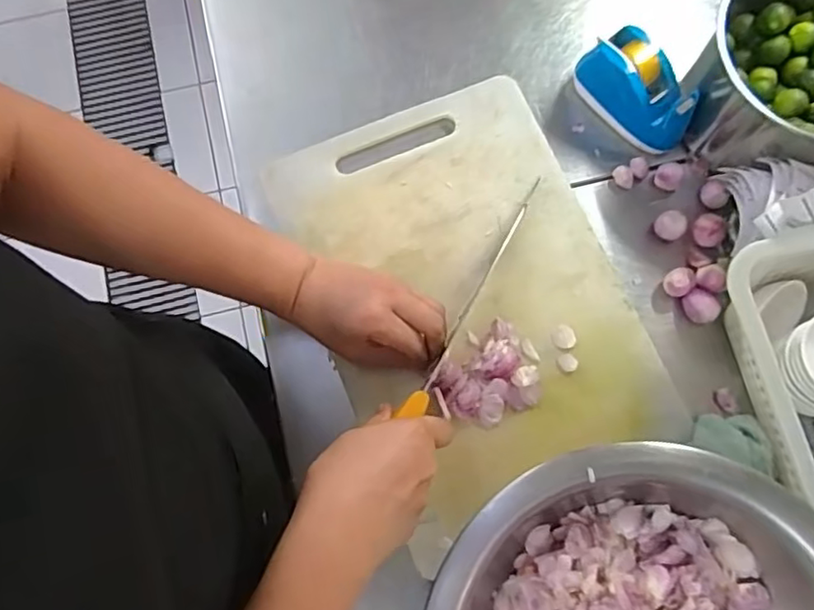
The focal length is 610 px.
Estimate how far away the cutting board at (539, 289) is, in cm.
54.5
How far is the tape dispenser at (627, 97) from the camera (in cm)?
56.3
